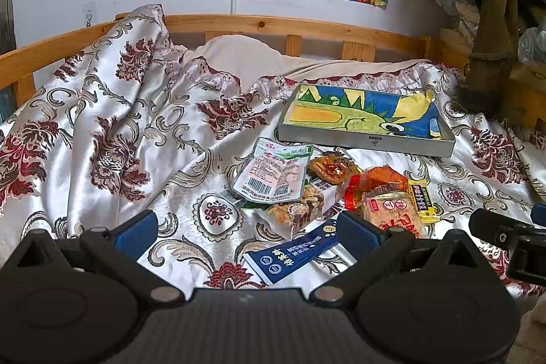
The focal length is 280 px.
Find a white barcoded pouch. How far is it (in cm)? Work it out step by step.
Location: (275, 172)
Edges: (245, 164), (304, 179)
Size in pixels = sqrt((304 - 245)^2 + (179 - 164)^2) = 61 px
Physical size ≈ 8.5 cm
Distance = focal length * physical size / size in pixels = 280 * 8.5 / 61 = 39.0 cm
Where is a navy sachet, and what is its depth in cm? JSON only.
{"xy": [292, 255], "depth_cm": 27.5}
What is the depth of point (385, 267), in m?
0.068
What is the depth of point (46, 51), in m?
0.445
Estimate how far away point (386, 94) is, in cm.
65.0
